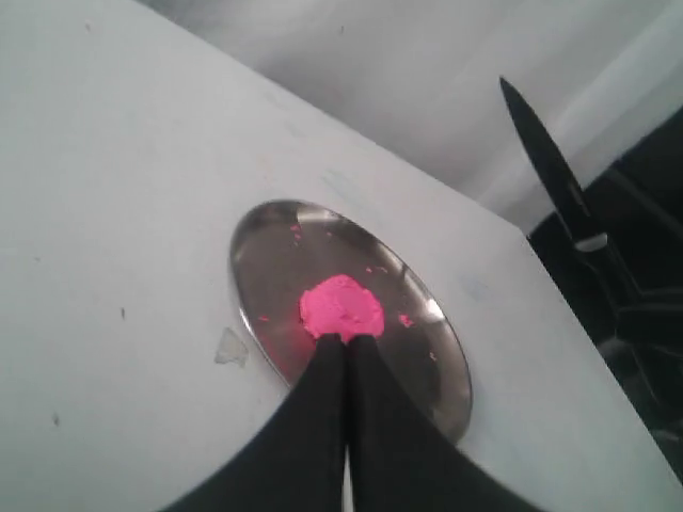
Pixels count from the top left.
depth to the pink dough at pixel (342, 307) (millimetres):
399
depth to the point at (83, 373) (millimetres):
258
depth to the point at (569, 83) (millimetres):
916
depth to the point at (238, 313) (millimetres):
363
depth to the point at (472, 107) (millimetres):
917
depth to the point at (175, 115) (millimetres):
501
